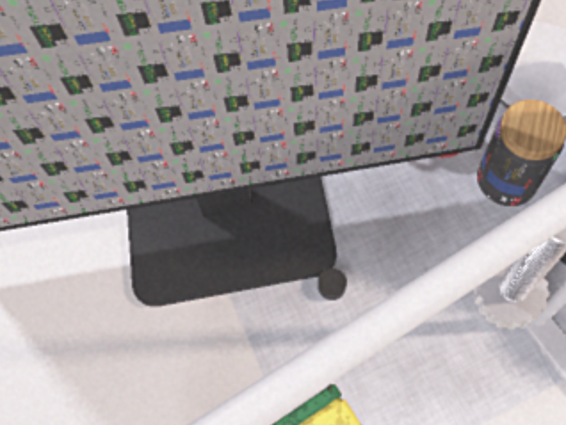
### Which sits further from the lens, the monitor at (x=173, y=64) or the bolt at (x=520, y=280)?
monitor

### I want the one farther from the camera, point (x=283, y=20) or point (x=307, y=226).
point (x=307, y=226)

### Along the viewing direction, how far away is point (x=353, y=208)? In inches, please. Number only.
29.8

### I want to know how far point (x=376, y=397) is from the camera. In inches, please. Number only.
26.3

